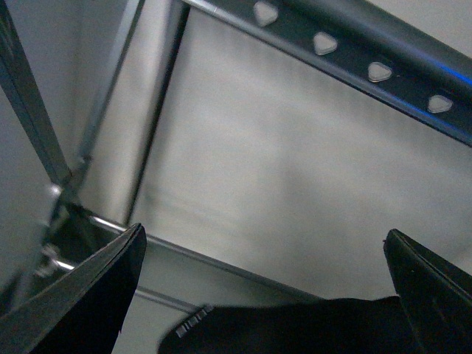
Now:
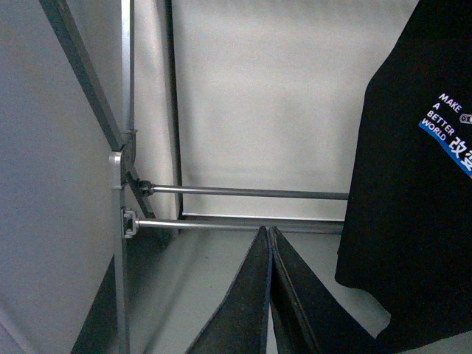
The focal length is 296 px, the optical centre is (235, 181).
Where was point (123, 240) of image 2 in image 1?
[35, 274]
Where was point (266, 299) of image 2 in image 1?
on the gripper
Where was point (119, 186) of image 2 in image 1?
[48, 223]
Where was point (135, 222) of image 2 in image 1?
[53, 262]
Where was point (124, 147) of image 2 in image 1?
[66, 180]
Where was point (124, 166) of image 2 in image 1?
[63, 195]
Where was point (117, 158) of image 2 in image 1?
[56, 190]
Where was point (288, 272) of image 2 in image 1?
on the gripper
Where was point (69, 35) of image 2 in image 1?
[11, 83]
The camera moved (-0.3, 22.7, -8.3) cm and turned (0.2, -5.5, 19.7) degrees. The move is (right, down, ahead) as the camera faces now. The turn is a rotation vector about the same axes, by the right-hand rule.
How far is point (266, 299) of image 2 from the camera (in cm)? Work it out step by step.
Same point in image 1: it moves with the camera, so can't triangulate
Estimated depth ≈ 7.2 cm
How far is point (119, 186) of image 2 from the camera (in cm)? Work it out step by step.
Same point in image 1: (48, 223)
Lens distortion: small
With the camera's turn undone = (48, 223) rotated by (-0.2, 5.5, -19.7) degrees = (108, 275)
Disparity in y = 275 - 186 = 89 px
Pixels from centre = 275 - 181 = 94 px
Depth = (focal length × move down - pixels from centre × move ahead) / disparity = (296 × 22.7 - 94 × (-8.3)) / 89 = (6719.2 - (-780.2)) / 89 = 7499.4 / 89 = 84.3 cm
